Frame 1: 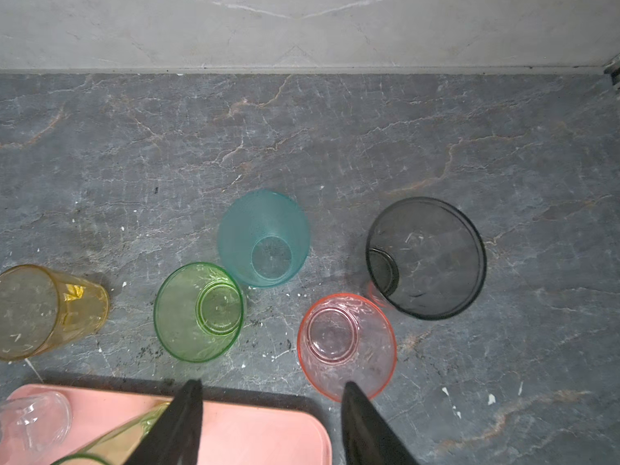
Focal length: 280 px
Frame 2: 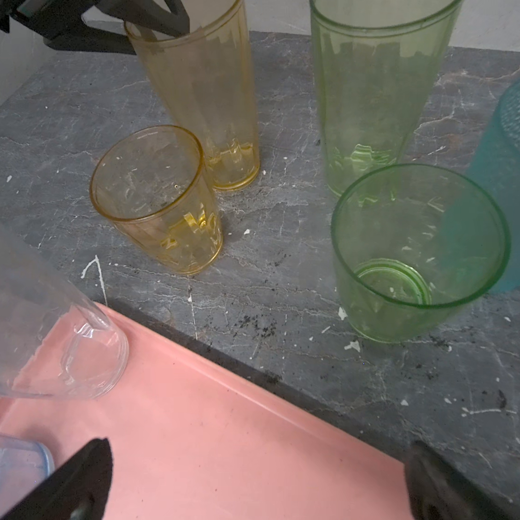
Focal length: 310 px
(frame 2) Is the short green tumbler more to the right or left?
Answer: right
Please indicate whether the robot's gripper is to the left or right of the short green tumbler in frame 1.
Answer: right
